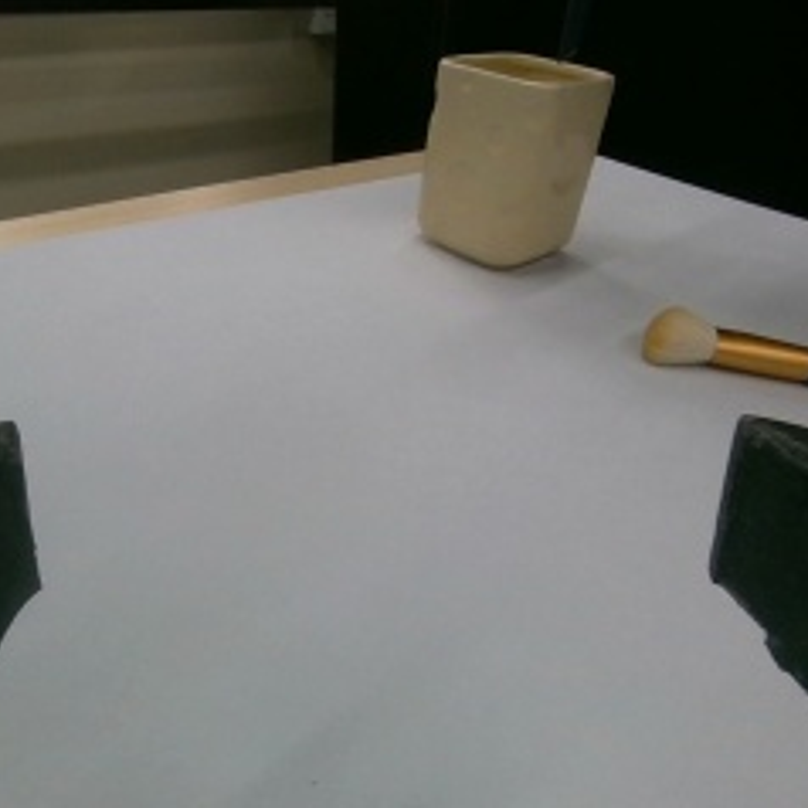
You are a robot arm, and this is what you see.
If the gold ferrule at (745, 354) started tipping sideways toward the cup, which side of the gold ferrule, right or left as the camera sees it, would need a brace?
left

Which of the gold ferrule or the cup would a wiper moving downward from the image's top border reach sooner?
the cup

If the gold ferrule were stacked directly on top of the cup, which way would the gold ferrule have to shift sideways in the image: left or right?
left

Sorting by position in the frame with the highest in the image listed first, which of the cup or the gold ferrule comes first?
the cup

